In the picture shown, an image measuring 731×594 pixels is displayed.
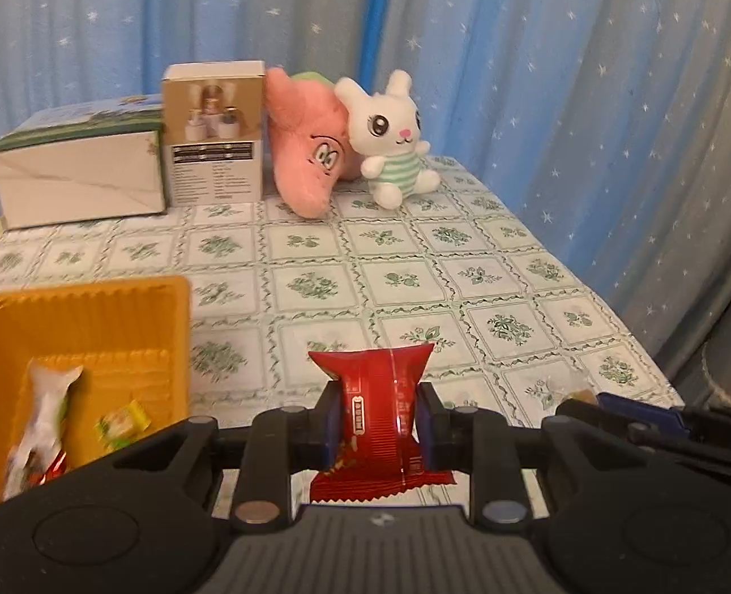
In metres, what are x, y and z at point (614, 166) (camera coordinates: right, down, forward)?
(0.580, -0.304, 0.833)

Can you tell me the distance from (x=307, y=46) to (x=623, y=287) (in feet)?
3.520

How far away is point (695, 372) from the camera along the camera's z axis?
102.5 cm

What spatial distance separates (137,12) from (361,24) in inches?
18.03

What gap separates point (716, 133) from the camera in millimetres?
732

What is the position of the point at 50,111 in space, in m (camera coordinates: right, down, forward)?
(-0.522, -0.299, 0.499)

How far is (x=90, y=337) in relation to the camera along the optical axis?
1.074 ft

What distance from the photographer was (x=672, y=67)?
65.5 cm

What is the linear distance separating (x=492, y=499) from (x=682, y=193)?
3.906ft

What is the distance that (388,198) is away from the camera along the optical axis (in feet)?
1.861

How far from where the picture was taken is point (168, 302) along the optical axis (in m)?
0.337

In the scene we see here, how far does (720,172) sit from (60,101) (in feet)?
5.254

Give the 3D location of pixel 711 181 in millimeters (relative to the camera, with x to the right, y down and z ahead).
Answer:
(897, -297, 794)

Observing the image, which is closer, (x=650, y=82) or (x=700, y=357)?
(x=650, y=82)

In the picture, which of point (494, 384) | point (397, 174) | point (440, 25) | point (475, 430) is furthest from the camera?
point (440, 25)

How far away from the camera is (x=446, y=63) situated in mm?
667

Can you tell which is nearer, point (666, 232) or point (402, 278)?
point (402, 278)

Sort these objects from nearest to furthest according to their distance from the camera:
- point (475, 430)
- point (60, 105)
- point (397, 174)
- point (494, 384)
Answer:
point (475, 430), point (494, 384), point (397, 174), point (60, 105)

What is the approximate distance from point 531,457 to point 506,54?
833 mm

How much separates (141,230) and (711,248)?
1287mm

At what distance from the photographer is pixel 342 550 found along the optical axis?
0.053 metres

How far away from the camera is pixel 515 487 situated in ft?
0.218

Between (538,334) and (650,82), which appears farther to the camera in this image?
(650,82)
